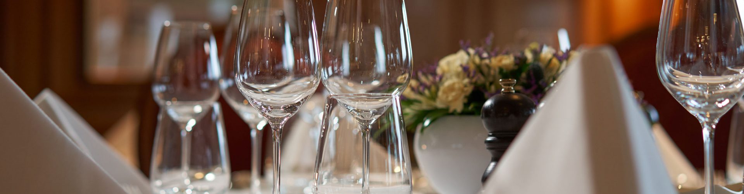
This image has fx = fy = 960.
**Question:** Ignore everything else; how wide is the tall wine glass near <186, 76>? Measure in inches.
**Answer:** Around 3.3 inches across.

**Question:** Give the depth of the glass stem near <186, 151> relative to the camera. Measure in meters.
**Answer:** About 1.258 meters.

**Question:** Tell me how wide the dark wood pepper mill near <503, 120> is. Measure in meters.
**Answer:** roughly 0.049 meters

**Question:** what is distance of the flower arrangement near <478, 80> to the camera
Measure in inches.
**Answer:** The depth is 47.7 inches.

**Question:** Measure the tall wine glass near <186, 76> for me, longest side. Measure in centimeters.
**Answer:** Roughly 20.4 centimeters at its longest.

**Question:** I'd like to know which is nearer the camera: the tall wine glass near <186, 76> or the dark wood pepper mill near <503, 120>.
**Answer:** the dark wood pepper mill

